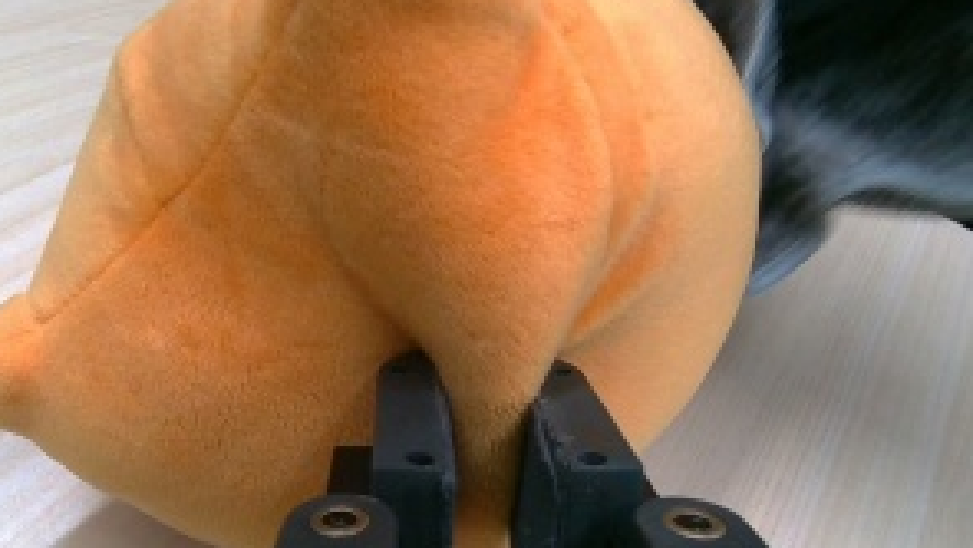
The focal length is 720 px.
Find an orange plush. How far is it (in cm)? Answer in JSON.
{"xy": [430, 166], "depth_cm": 8.4}
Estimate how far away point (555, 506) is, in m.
0.077
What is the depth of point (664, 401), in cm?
12.9
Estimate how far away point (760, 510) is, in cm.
19.7
